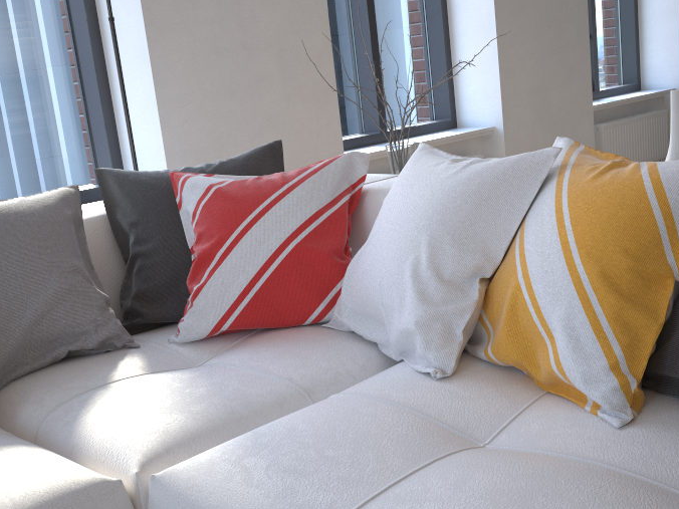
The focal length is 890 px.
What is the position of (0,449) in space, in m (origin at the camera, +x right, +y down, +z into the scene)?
(-0.62, 0.35, 1.62)

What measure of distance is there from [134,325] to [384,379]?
0.86 metres

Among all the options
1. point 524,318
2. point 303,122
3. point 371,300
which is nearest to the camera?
point 524,318

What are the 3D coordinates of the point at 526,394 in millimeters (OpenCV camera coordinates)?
(338, 252, 1598)

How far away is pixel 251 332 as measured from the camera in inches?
85.8

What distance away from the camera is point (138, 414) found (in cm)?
171

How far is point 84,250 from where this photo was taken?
2.30 metres

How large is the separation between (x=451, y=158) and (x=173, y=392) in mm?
811

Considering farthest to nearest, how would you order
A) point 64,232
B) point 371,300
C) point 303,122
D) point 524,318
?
point 303,122 > point 64,232 > point 371,300 > point 524,318

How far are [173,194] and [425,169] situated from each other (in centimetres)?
77

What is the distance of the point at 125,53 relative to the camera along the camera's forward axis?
367 centimetres

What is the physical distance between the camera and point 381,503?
1.27m

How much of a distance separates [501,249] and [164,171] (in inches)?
43.4

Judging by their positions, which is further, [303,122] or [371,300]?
[303,122]

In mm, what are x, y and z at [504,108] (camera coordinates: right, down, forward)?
(962, -847, 5188)

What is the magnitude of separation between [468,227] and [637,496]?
697mm

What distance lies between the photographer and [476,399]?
160cm

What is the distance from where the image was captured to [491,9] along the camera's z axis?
200 inches

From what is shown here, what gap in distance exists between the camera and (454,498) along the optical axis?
4.08ft

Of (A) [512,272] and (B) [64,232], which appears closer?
(A) [512,272]

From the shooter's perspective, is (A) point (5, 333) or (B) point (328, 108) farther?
(B) point (328, 108)

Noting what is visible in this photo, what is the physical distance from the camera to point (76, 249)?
2.21m

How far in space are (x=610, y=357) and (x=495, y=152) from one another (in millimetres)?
3934
